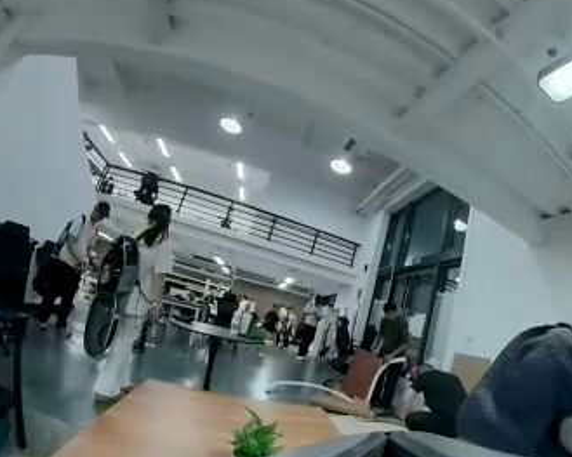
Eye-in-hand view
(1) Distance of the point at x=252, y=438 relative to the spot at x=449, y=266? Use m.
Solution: 4.49
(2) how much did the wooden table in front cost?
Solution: can't tell from a photo
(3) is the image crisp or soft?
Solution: soft and a bit blurry
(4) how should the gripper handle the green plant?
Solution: gently, without crushing the leaves
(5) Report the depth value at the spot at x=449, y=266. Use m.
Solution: 3.99
